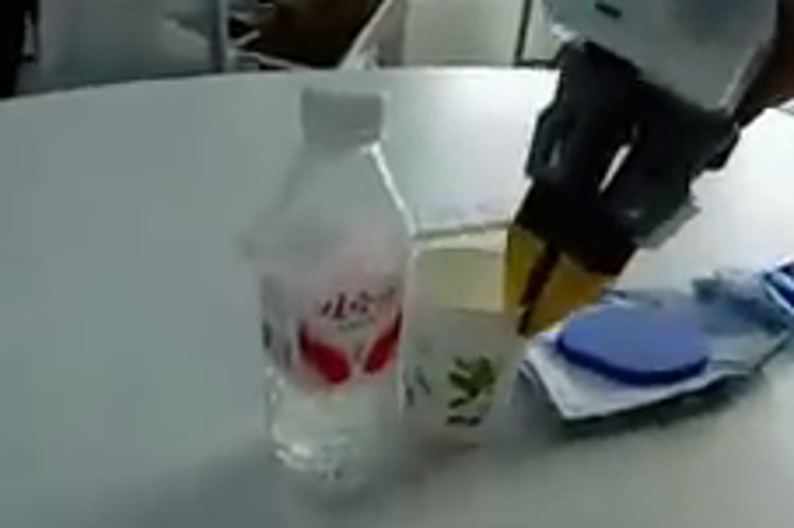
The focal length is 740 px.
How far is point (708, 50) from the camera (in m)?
0.239
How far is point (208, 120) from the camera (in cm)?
78.1
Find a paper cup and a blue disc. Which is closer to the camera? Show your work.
Paper cup: at (463, 344), depth ~ 33.7 cm
Blue disc: at (634, 344), depth ~ 46.5 cm
Compare the depths: 33.7 < 46.5
Closer: paper cup
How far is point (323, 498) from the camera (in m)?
0.325
